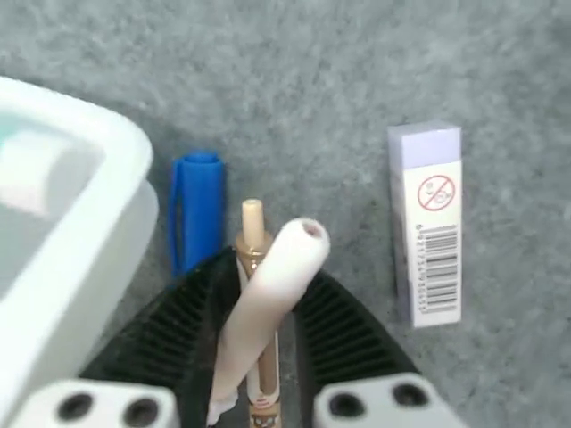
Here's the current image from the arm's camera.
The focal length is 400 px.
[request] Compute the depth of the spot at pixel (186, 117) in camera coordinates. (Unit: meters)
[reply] around 0.110 meters
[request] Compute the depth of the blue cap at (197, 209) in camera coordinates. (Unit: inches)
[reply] around 4.6 inches
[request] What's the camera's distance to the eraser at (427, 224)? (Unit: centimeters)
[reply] around 11.1 centimeters
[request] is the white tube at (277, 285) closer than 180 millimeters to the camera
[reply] yes
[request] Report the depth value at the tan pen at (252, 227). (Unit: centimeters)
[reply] around 11.7 centimeters
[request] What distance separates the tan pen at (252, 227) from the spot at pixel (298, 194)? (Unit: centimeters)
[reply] around 1.6 centimeters
